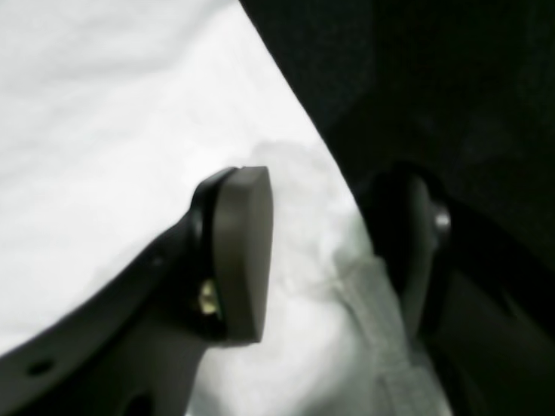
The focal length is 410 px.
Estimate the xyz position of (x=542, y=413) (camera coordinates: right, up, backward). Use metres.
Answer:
(0.038, -0.029, -0.055)

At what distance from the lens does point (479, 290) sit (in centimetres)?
6.7

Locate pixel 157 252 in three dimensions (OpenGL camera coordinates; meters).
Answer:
(-0.023, -0.008, -0.082)

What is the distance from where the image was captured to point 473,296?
6.8 cm

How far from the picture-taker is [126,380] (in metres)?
0.066

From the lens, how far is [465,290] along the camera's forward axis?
0.071 metres

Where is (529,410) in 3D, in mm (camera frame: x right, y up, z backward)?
(38, -30, -58)

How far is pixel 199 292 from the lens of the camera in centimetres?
8.9

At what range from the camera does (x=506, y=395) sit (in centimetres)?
6.3

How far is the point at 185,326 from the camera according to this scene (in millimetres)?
85

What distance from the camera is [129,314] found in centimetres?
6.8

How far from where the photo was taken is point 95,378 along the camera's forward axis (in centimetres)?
5.9
